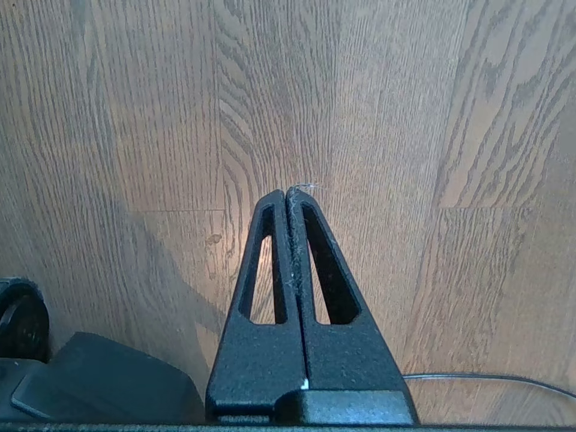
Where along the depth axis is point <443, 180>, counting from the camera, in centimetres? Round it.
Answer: It's roughly 46 centimetres from the lens.
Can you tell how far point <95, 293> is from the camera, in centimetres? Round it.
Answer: 51 centimetres from the camera.
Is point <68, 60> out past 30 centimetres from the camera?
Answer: Yes.
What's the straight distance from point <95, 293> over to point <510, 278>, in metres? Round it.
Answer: Estimated: 0.56 metres.
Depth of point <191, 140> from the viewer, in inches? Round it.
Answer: It's about 17 inches away.
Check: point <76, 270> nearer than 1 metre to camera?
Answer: Yes.
